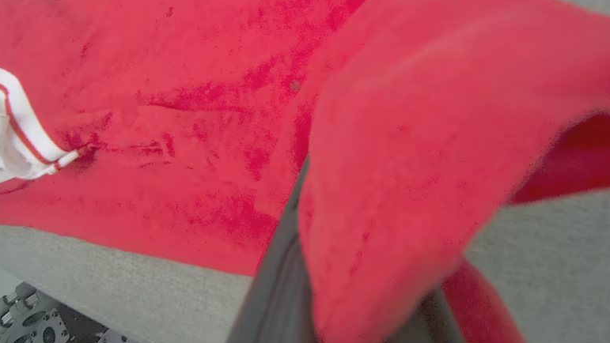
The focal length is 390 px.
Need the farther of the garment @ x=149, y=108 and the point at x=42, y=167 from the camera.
point at x=42, y=167
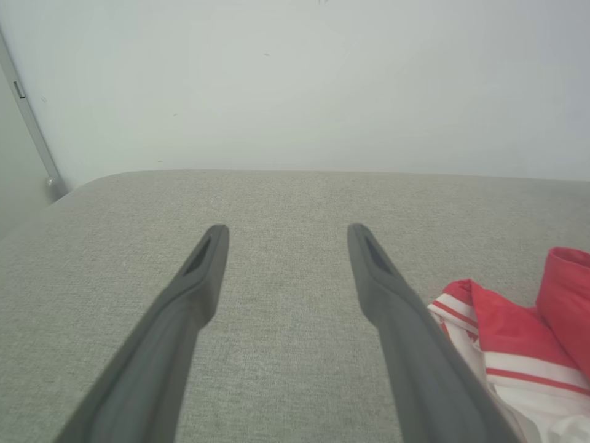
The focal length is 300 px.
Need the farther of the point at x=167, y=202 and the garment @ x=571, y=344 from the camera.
point at x=167, y=202
